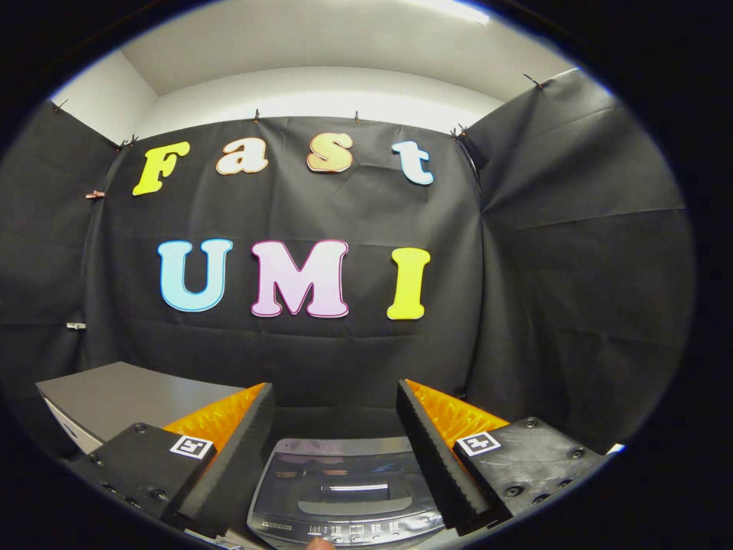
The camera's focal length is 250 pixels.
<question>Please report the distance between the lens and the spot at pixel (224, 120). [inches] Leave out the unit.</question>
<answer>30.1</answer>
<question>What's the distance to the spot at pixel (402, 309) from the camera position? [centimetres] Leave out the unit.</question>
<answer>81.0</answer>
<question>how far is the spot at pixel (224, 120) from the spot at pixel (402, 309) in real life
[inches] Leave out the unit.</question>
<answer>46.2</answer>
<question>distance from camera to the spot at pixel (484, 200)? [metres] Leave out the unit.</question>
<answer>0.926</answer>
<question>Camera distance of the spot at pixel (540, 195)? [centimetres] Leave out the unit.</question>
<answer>66.1</answer>
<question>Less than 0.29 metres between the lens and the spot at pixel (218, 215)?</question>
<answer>No.</answer>
